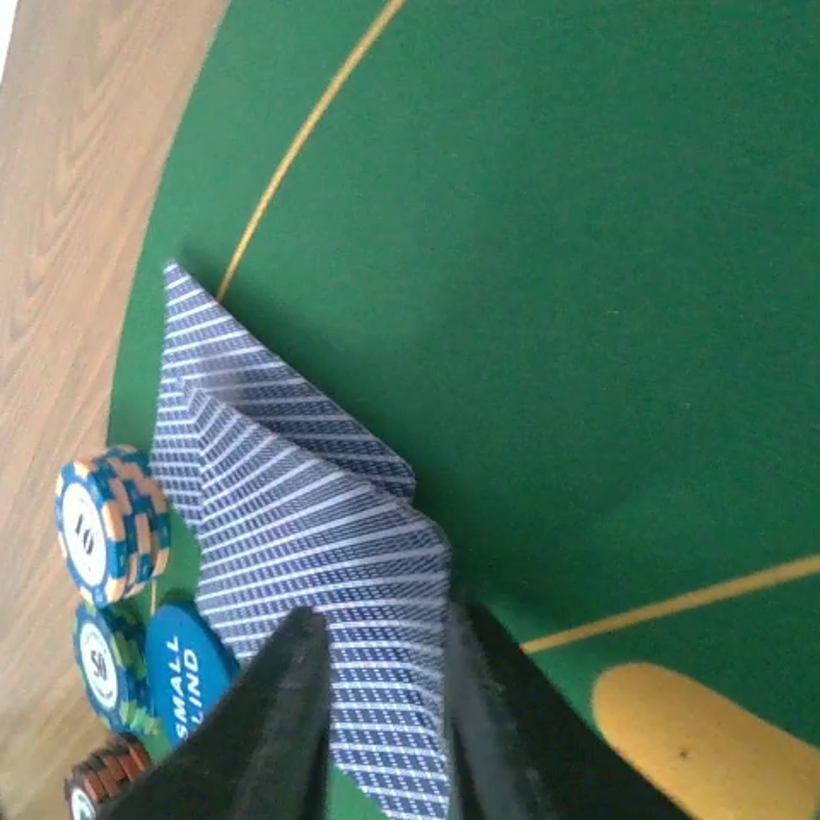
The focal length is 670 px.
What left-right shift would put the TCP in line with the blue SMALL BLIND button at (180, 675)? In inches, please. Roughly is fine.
2 in left
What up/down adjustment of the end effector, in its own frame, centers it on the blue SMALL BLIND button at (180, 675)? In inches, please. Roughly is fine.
3 in down
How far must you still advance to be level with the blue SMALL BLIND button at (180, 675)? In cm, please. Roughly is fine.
6 cm
